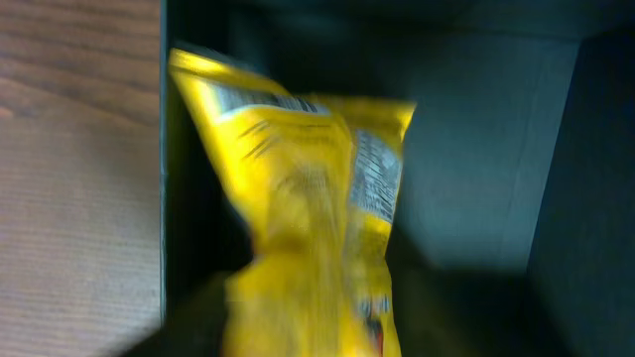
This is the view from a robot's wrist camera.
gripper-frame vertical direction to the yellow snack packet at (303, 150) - Up.
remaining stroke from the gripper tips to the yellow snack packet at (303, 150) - 3.8 centimeters.
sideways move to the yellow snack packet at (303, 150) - 0.4 centimeters to the left.
